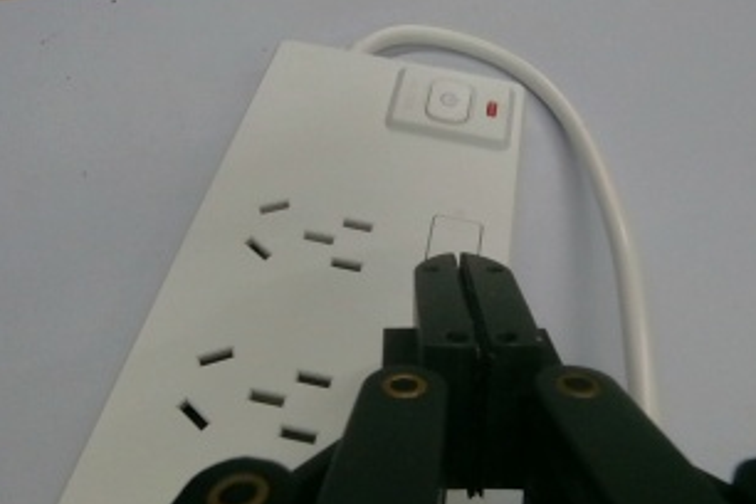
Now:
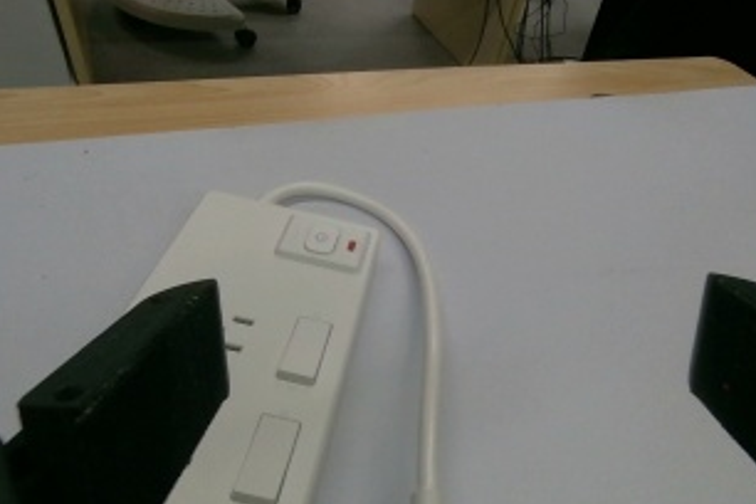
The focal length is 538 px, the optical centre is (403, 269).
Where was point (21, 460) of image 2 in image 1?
on the gripper
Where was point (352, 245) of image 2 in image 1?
[492, 109]
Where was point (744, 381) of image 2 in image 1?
on the gripper
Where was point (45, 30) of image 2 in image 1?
out of view
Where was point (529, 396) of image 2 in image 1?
[744, 312]
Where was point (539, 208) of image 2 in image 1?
[720, 47]
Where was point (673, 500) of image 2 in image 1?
out of view
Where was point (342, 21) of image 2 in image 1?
out of view
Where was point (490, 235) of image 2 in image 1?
[659, 88]
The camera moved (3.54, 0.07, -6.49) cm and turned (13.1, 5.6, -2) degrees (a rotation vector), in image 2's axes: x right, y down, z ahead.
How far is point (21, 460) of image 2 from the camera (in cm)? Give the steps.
Same point in image 1: it moves with the camera, so can't triangulate
Estimated depth ≈ 6.0 cm
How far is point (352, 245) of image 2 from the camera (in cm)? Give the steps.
Same point in image 1: (492, 109)
Lens distortion: small
With the camera's turn undone = (492, 109) rotated by (-13.1, -5.6, 2) degrees = (439, 240)
Shift in x = 439 - 352 = 87 px
Pixels from centre = 439 - 403 = 36 px
Depth = (focal length · move right - pixels from centre · move ahead) / shift = (538 · 3.54 - 36 · (-6.49)) / 87 = (1904.52 - (-233.64)) / 87 = 2138.16 / 87 = 24.6 cm
